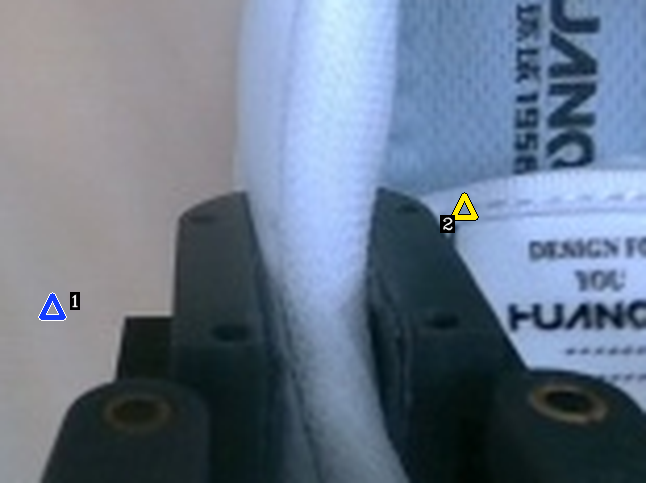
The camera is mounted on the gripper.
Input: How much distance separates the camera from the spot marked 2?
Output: 14.8cm
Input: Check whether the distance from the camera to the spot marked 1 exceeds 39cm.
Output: No
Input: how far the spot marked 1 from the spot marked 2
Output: 9.4cm
